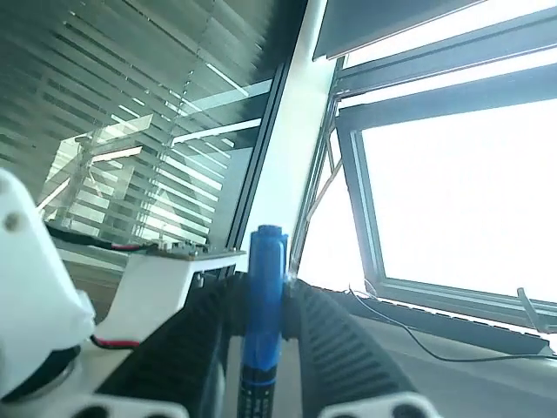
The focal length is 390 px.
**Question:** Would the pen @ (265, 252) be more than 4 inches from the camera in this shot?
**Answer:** Yep.

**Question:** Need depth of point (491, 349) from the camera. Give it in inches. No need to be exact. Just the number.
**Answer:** 16

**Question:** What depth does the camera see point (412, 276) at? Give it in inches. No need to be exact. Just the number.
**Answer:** 41

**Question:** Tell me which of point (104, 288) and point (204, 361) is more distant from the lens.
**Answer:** point (104, 288)

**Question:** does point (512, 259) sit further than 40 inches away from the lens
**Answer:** Nope.

